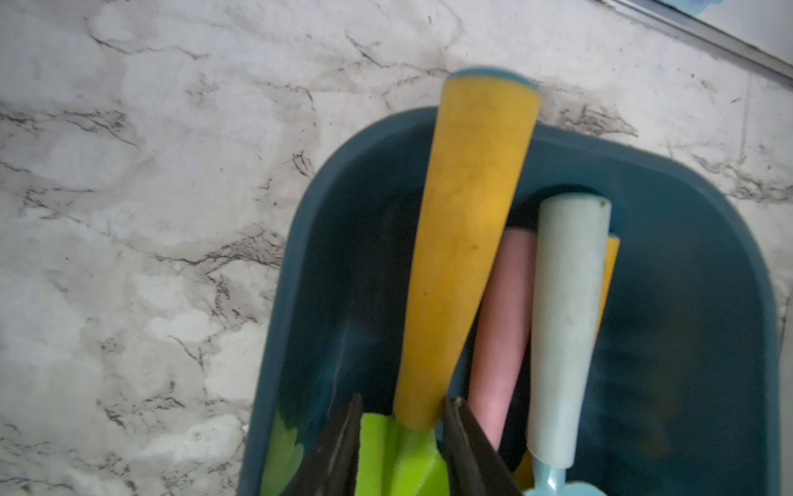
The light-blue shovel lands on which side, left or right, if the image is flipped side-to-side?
left
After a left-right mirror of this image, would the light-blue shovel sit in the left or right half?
left
